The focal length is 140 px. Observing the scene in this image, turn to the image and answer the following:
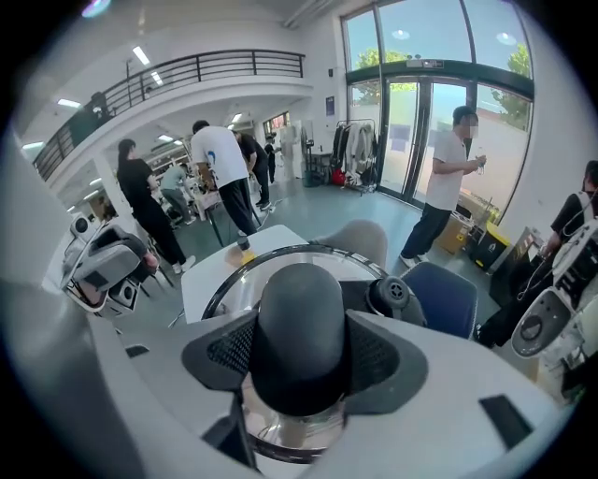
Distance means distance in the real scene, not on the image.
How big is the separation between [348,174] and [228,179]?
3.11 metres

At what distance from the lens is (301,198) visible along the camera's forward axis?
10.836 feet

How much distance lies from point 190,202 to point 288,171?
3.33 meters

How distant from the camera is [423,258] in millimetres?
1492

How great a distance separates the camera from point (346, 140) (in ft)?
9.49

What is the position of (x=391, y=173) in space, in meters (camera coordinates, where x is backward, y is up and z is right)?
(-2.890, 1.660, 2.143)

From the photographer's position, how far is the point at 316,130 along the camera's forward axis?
3830 mm

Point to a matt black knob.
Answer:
(299, 299)

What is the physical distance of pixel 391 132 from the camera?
7.781 feet

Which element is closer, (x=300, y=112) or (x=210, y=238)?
(x=210, y=238)

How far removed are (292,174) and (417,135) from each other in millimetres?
3934

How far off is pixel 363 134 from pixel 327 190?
1616mm

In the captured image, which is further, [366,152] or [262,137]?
[262,137]

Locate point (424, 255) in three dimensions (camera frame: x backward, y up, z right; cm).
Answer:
(-151.2, -17.8, 160.8)

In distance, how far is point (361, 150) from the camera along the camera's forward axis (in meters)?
2.65

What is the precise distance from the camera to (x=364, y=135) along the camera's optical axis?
242.7 cm

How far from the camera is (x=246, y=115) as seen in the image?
4713mm

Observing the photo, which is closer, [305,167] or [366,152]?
[366,152]
